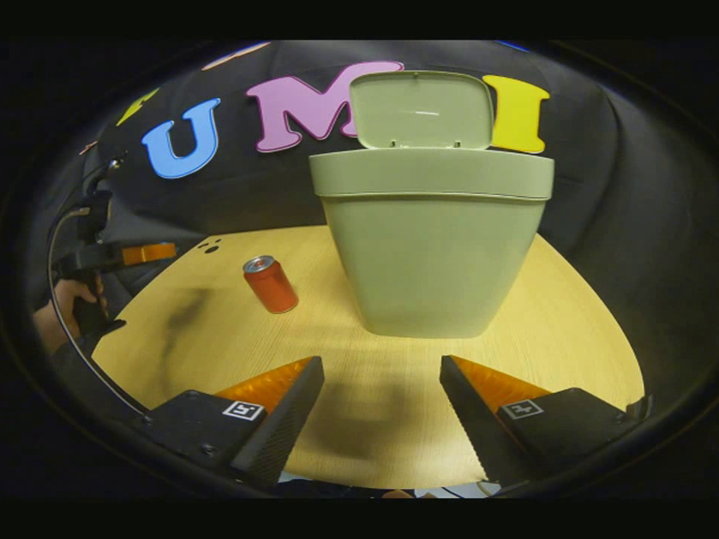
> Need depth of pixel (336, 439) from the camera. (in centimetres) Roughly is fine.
That's 17 centimetres.
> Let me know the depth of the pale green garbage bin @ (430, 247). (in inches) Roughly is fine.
That's 7 inches.
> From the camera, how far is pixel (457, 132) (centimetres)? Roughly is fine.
24 centimetres from the camera.
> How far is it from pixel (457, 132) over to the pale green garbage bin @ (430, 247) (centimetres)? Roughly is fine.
I'd say 23 centimetres.
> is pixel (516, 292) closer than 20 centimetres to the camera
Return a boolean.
False
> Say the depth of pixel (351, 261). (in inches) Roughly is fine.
The camera is 8 inches from pixel (351, 261).
